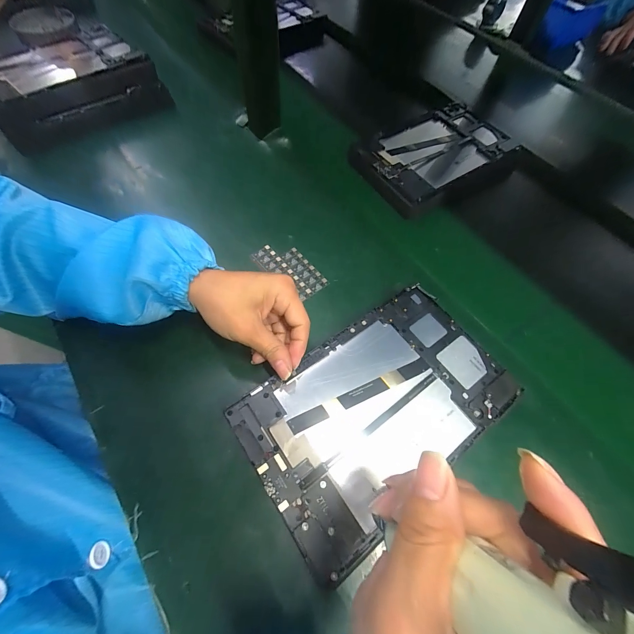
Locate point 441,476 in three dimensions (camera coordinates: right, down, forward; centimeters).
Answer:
(4.9, 6.2, 11.3)

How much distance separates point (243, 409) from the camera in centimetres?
25.3

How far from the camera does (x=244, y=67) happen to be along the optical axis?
0.46 m

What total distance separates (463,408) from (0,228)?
422 mm

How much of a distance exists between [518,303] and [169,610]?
45.0cm

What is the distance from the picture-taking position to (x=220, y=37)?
642mm

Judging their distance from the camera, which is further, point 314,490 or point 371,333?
point 371,333

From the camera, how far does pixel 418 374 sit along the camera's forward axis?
0.28 metres

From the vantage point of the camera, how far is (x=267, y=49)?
0.41 meters

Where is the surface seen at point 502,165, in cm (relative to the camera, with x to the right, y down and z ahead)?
(30.0, -24.5, 46.9)

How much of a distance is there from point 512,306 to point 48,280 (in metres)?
0.49

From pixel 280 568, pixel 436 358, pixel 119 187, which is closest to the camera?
pixel 280 568

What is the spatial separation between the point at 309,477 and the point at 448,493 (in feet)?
0.48

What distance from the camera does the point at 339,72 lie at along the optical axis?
767 mm

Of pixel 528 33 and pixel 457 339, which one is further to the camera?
pixel 528 33

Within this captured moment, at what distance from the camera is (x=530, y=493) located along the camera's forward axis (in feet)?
0.34

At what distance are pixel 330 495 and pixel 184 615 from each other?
134 millimetres

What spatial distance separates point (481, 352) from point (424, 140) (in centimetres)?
37.1

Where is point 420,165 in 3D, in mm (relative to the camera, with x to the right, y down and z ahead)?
(158, -232, 444)

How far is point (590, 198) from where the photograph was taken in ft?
2.27

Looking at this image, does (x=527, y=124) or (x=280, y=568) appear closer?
(x=280, y=568)

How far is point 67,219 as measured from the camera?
242 millimetres

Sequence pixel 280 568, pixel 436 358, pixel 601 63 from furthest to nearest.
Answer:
pixel 601 63 → pixel 436 358 → pixel 280 568
